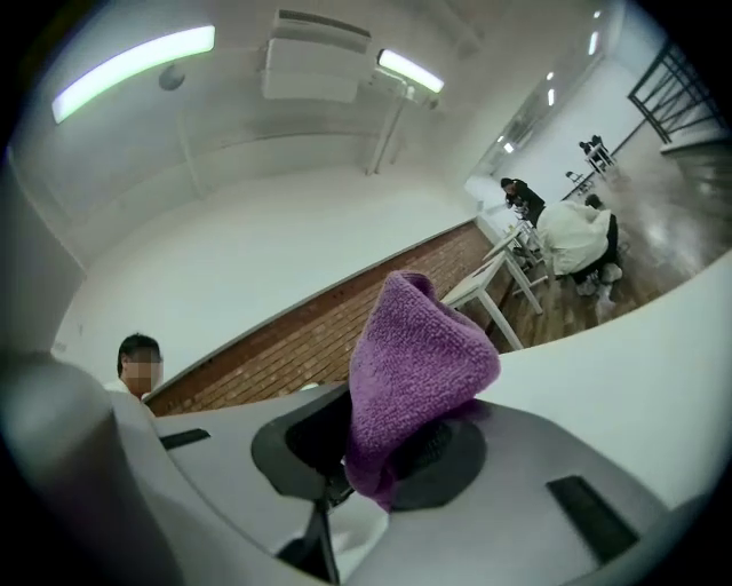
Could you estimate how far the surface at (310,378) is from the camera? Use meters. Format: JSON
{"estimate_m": 1.15}
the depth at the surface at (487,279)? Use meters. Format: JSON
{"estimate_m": 1.10}
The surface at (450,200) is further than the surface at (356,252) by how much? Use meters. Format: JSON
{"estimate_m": 1.03}
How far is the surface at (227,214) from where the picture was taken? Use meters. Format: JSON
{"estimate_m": 1.26}
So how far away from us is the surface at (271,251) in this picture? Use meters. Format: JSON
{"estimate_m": 1.28}
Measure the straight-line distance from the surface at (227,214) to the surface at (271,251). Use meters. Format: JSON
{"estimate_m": 0.67}
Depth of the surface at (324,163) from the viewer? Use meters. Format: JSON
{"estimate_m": 1.89}
